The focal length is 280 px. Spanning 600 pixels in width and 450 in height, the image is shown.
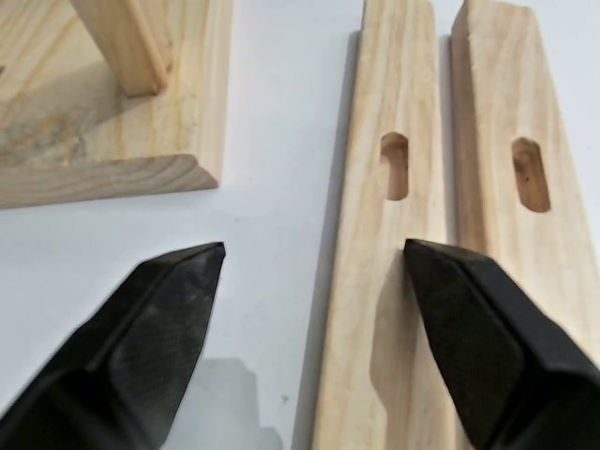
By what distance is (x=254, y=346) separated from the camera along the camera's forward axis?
0.106 m

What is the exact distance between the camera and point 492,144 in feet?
0.370

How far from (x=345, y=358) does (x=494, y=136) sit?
104mm

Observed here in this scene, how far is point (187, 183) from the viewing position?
0.127 metres

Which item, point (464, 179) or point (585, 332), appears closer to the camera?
point (585, 332)

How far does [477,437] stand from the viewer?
0.061 m

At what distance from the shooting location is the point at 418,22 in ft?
0.459

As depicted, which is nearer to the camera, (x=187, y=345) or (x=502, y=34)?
(x=187, y=345)

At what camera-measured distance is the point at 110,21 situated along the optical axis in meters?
0.094

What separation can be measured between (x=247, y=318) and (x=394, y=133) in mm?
95

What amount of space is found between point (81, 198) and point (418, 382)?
156 millimetres

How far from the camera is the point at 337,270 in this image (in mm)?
98

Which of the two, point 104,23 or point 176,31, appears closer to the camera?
point 104,23

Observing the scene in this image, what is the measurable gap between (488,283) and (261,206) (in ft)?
0.301

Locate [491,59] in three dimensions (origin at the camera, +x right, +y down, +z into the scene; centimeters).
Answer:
(8.6, -8.3, 13.0)

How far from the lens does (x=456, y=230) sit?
11.9cm

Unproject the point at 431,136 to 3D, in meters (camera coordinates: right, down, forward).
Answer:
(0.052, -0.042, 0.116)

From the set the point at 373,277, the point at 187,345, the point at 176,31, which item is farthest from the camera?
the point at 176,31

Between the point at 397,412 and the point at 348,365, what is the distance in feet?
0.061

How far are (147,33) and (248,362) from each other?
0.123 metres

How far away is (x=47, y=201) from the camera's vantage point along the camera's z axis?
0.129 m

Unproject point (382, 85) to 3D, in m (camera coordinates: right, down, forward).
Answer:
(0.034, -0.068, 0.126)

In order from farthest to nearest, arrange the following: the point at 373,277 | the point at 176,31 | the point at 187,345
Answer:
the point at 176,31 > the point at 373,277 > the point at 187,345
